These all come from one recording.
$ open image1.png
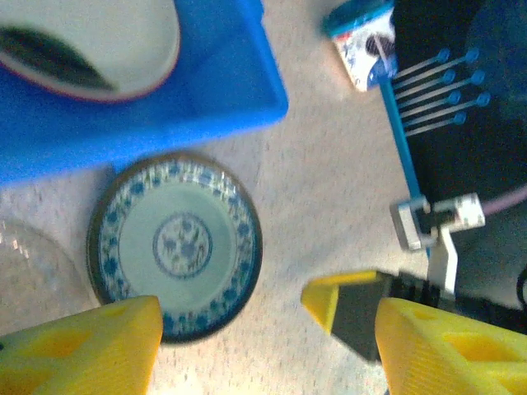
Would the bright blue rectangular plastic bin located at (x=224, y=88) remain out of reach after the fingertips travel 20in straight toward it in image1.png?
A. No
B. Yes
A. No
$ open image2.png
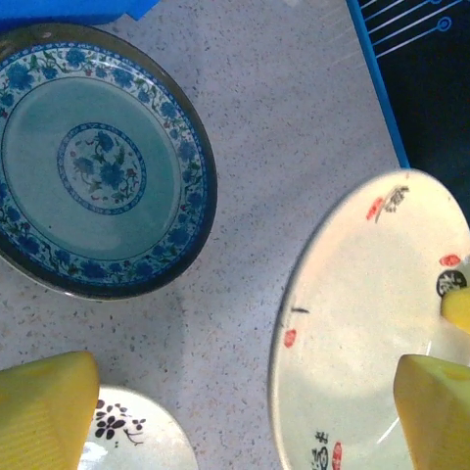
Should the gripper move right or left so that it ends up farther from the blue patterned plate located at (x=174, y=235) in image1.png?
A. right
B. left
A. right
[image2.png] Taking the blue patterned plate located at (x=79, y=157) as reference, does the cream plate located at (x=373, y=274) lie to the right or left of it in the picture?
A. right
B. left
A. right
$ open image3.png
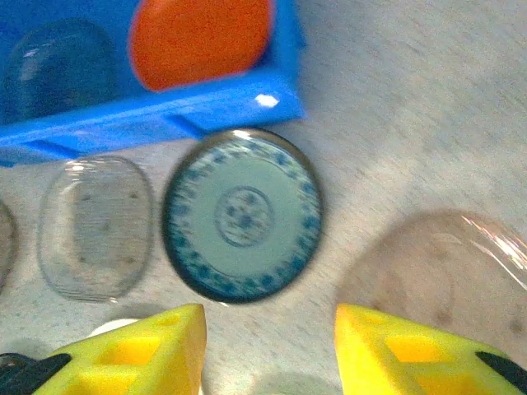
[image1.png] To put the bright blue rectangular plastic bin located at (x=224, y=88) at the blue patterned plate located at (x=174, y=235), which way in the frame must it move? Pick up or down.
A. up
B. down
B. down
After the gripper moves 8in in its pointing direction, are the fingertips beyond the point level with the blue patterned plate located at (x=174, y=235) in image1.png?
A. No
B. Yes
B. Yes
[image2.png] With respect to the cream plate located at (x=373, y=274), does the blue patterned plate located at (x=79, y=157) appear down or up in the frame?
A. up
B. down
A. up
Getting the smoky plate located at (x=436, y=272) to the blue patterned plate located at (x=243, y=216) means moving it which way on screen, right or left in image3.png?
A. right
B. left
B. left
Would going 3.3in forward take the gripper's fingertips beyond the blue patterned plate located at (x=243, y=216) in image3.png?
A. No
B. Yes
A. No
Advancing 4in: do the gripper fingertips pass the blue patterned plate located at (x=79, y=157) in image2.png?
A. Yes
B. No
B. No
